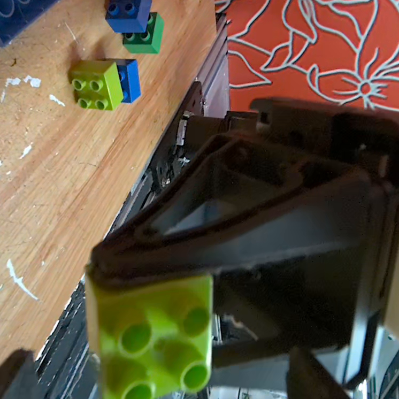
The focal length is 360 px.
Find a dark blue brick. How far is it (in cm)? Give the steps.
Position in the image: (129, 9)
Endpoints: (106, 9), (151, 9)
Size in pixels = 151 - 106 = 45 px
Real size ≈ 3.9 cm
Depth = focal length × real size / size in pixels = 360 × 3.9 / 45 = 31.2 cm
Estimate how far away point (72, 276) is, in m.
0.316
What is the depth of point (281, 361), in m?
0.135
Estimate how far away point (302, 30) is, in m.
0.688
